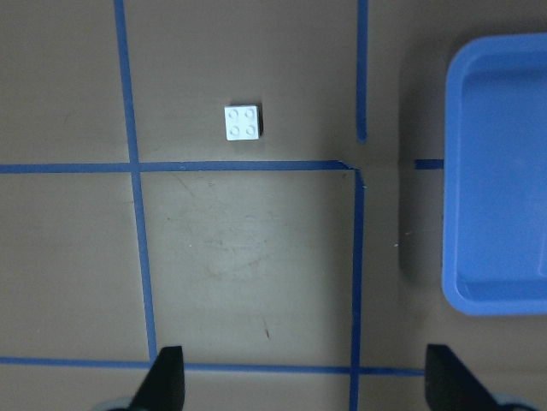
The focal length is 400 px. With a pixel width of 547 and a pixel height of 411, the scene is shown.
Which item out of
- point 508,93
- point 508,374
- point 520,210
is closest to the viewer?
point 508,93

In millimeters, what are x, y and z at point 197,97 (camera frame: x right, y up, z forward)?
(-83, 111, 409)

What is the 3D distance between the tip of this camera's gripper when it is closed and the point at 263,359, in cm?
34.1

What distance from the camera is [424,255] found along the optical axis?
17.06 inches

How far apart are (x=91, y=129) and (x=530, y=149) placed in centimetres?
45.7

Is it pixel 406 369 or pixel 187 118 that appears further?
pixel 406 369

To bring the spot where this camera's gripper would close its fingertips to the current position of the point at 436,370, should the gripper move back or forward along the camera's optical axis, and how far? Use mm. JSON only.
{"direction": "back", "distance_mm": 25}

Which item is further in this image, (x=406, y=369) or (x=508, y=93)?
(x=406, y=369)

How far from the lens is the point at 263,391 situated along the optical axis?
1.594 ft

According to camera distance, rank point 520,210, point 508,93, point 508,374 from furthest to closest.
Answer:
1. point 508,374
2. point 520,210
3. point 508,93

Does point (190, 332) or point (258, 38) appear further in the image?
point (190, 332)

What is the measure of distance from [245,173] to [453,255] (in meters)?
0.229

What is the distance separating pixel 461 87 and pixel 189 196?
0.301 metres

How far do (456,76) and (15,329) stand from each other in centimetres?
57.0

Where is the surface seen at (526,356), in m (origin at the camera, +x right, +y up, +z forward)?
(0.288, -0.175, 0.454)

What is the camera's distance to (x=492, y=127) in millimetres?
396

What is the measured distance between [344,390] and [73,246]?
363 millimetres

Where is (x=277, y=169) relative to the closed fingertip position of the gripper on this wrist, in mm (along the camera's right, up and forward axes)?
(-12, 96, 260)

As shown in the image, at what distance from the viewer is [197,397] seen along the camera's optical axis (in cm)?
49.4

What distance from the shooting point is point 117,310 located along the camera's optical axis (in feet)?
1.547

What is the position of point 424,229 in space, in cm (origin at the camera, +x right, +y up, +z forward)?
(15.9, -2.7, 42.7)

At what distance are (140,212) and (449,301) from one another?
345mm

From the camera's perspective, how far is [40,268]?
1.524 ft

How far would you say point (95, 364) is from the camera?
0.490 metres

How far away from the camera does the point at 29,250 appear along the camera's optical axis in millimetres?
460

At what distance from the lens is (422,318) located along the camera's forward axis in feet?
1.479

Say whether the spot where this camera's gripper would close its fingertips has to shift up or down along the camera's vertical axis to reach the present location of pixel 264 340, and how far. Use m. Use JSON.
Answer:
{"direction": "down", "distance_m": 0.102}
